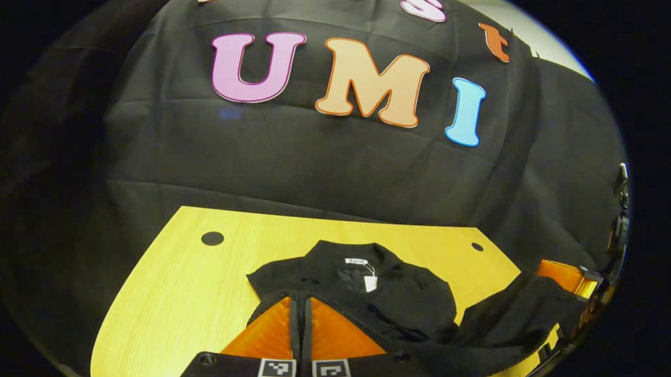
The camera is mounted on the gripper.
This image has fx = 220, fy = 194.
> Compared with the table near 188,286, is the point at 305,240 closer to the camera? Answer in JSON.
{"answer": false}
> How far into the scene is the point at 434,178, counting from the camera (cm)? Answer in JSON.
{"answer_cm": 72.5}
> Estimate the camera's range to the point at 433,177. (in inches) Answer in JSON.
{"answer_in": 28.4}
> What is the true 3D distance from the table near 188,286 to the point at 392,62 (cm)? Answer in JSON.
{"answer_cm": 81.8}
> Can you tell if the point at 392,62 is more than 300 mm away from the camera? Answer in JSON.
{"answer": true}
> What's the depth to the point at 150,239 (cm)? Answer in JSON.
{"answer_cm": 65.4}
